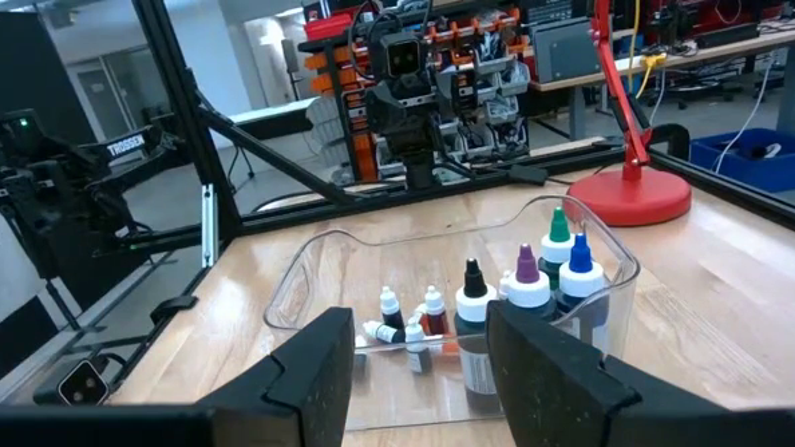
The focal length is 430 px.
**From this vantage point, how far off is the white cap near (387, 295)?
Options: 15.8 inches | 8.6 inches | 29.1 inches**
15.8 inches

**is it lined up with the white cap near (387, 295) within 2 inches or not
Options: Yes | No**
No

